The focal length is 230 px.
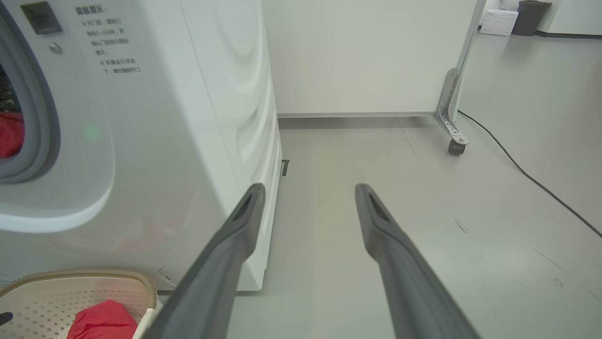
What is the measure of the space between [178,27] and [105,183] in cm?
20.7

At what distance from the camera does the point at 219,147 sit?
0.900 feet

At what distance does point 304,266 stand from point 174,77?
17.09 inches

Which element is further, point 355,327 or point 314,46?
point 314,46

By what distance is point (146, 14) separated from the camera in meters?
0.156

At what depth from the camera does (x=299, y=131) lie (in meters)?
0.973

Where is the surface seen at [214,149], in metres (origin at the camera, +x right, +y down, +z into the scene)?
(-0.097, -0.043, 0.258)

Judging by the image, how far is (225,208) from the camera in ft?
0.949

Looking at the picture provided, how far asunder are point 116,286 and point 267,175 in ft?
1.134

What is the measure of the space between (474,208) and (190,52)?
71.6 cm

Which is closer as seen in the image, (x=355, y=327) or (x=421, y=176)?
(x=355, y=327)

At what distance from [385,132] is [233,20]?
74.4 centimetres

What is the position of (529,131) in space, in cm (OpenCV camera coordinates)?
(91.4, -22.1, 86.9)

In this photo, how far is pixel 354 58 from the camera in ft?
2.472

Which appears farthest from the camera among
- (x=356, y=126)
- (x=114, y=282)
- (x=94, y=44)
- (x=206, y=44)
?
(x=356, y=126)

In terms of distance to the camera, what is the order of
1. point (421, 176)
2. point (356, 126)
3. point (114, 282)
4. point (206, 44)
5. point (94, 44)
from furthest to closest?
point (356, 126)
point (421, 176)
point (114, 282)
point (206, 44)
point (94, 44)

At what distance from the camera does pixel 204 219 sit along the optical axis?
301mm

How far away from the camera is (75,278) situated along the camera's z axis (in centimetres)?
36.1

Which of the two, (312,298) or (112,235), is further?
(312,298)

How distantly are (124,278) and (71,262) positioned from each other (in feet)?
0.362

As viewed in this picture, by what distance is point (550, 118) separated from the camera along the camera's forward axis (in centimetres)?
94.4

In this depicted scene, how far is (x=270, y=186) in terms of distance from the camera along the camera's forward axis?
58.4 centimetres

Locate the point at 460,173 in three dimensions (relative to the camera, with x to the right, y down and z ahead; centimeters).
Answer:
(50.5, -4.2, 70.8)
